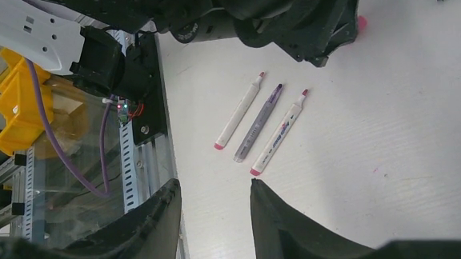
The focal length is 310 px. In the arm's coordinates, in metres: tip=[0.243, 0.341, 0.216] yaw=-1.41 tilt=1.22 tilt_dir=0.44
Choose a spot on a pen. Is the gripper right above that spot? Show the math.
Pen: pixel (266, 110)
Spot straight below the gripper: (338, 207)
Error right in the image ~ -0.069 m
Error up in the image ~ 0.112 m
Image right, in the arm's axes = (cos(yaw), sin(yaw)) = (cos(-1.41), sin(-1.41)) = (0.160, -0.987)
Image up, in the arm's axes = (-sin(yaw), cos(yaw)) = (0.987, 0.160)
Move = error right * image right + error up * image up = -0.069 * (0.160, -0.987) + 0.112 * (0.987, 0.160) = (0.100, 0.086) m
Goal = tip + move = (0.243, 0.341) + (0.100, 0.086) = (0.343, 0.427) m
Distance to move = sqrt(0.100**2 + 0.086**2) = 0.132 m
Lined up (within 0.02 m)? 0.132 >= 0.02, so no
